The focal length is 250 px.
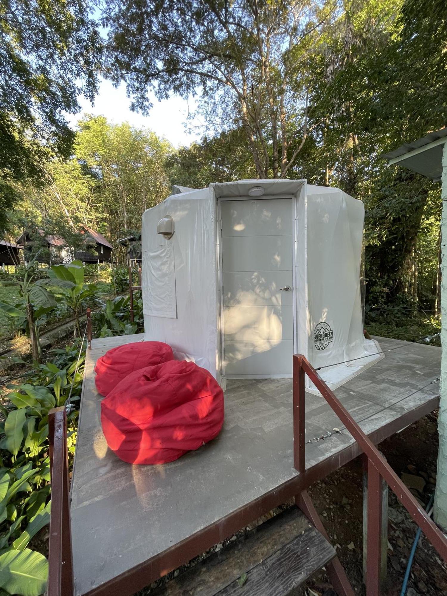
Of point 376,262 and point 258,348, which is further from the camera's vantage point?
point 376,262

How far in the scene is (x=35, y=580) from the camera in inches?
55.6

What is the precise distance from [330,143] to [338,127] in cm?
129

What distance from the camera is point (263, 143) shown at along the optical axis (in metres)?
7.51

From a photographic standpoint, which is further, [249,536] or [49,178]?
[49,178]

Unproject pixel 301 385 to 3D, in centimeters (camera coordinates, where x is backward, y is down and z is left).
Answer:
(-177, 63, -56)

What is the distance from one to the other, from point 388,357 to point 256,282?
8.79 feet

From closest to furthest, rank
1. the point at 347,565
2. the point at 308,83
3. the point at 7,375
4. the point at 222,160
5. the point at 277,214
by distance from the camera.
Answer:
the point at 347,565
the point at 277,214
the point at 7,375
the point at 308,83
the point at 222,160

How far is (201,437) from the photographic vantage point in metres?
2.09

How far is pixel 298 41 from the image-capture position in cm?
663

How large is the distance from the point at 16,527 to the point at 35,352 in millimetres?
3863

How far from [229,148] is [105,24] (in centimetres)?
466

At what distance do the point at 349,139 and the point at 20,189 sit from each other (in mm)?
22835

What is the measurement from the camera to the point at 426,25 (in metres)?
3.68

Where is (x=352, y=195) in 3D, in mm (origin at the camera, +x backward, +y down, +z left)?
(-7938, -3257, -4123)

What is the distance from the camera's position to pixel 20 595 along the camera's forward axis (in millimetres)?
1505

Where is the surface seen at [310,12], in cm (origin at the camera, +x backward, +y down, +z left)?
(-632, -725, -220)

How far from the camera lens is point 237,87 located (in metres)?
7.47

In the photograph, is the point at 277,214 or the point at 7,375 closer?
the point at 277,214

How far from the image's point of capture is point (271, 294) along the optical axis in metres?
3.46

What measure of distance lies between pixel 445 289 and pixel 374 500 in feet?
6.13

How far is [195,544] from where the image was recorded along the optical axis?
1.44m

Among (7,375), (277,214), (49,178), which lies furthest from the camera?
(49,178)
